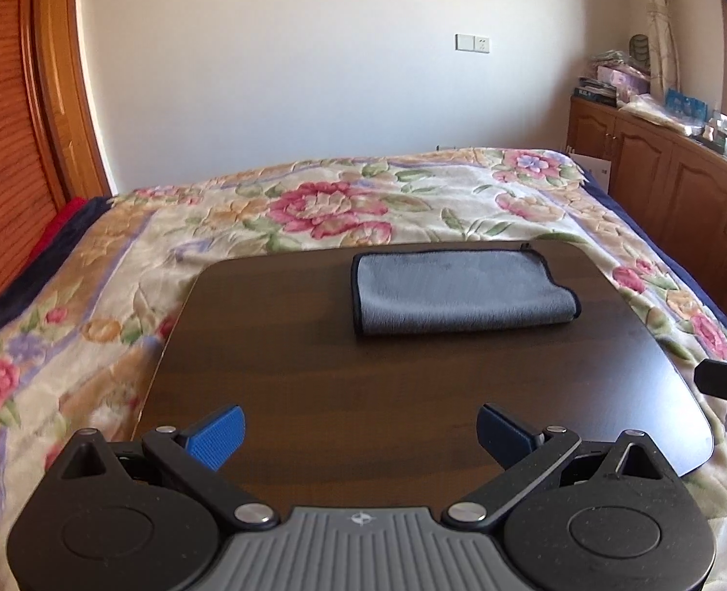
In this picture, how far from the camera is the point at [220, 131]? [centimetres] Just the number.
152.2
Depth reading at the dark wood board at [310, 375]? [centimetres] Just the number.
37.3
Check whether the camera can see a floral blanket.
yes
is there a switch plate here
yes
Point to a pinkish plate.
can't see any pinkish plate
